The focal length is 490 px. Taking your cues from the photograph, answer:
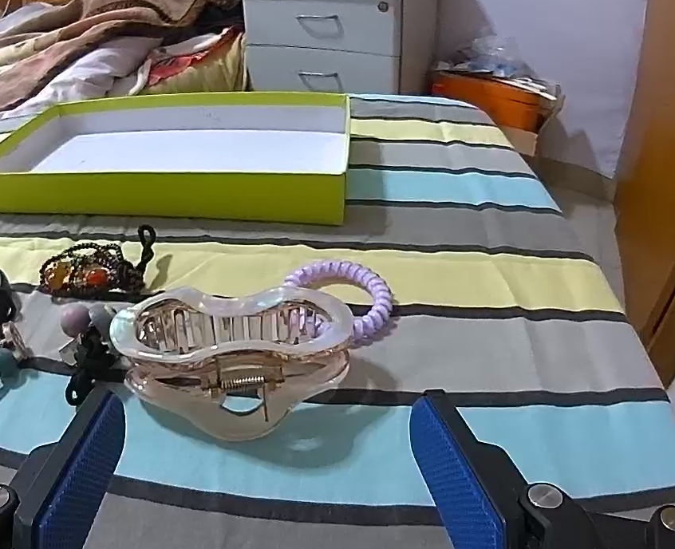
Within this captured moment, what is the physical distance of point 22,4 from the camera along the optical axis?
1732mm

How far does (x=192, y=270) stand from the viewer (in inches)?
9.91

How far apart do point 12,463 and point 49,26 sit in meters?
1.47

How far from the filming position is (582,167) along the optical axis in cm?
139.5

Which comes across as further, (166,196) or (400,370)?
(166,196)

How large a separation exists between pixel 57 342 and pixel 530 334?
22.7 cm

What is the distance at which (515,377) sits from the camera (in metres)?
0.20

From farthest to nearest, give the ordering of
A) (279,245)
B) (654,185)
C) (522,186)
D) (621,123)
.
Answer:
(621,123), (654,185), (522,186), (279,245)

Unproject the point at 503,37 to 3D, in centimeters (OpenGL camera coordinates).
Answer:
(51.4, 69.0, -127.7)

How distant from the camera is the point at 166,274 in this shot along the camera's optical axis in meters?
0.25

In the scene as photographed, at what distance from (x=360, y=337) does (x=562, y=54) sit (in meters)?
1.39

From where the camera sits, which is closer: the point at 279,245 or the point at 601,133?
the point at 279,245

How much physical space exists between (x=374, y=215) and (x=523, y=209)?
10.5 centimetres

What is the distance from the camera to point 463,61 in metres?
1.29

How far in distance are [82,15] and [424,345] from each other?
1419 mm

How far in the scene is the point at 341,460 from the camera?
6.69 inches

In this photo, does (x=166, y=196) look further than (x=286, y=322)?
Yes

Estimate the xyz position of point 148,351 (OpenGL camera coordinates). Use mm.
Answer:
(-66, -28, -164)

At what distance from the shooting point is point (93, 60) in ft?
2.66

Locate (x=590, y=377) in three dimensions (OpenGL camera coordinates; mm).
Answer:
(118, -47, -203)

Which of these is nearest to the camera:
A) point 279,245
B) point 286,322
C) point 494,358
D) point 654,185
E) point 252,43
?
point 286,322

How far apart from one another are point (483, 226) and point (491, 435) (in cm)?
15.1

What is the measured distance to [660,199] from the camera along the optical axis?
2.697 ft
